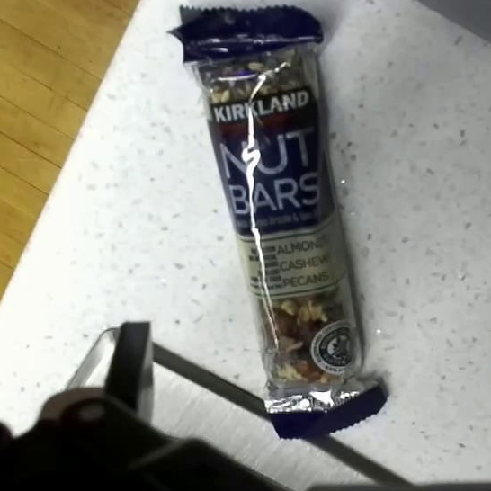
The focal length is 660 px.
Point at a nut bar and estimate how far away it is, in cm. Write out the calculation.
Location: (284, 224)
Opposite edges: (240, 9), (346, 427)
Apparent size = sqrt((346 - 240)**2 + (427 - 9)**2) = 431 px
Actual size ~ 15.5 cm
Distance from the camera = focal length * actual size / apparent size = 660 * 15.5 / 431 = 23.7 cm
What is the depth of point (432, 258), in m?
0.233
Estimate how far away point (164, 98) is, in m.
0.227
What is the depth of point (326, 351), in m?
0.234
